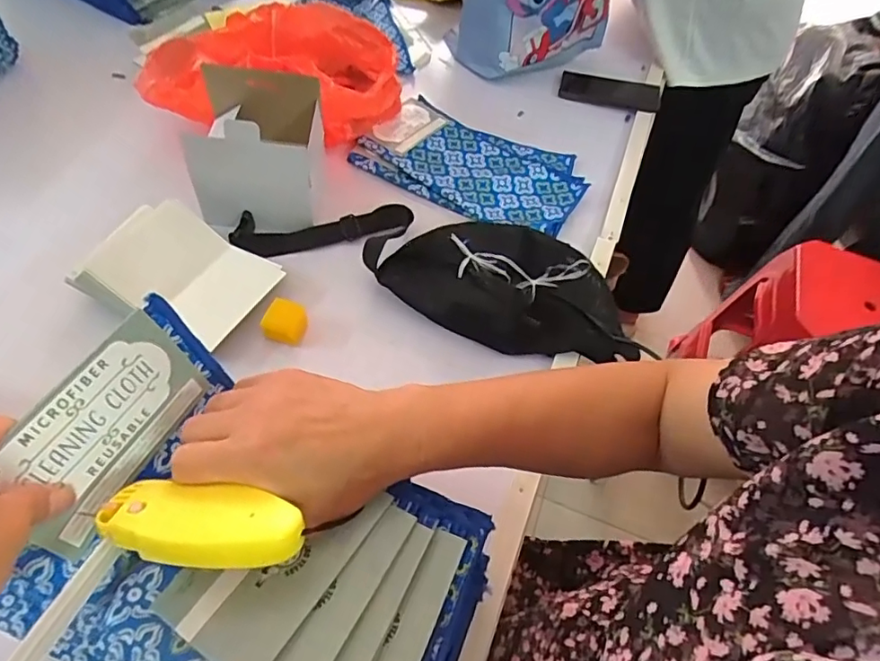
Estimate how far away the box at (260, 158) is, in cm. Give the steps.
Edges: (259, 70), (259, 231)
True span ~ 18.8 cm
Span in pixels = 231 - 70 = 161 px
Focal length ~ 540 px
Distance from the camera = focal length * true span / span in pixels = 540 * 18.8 / 161 = 63.1 cm
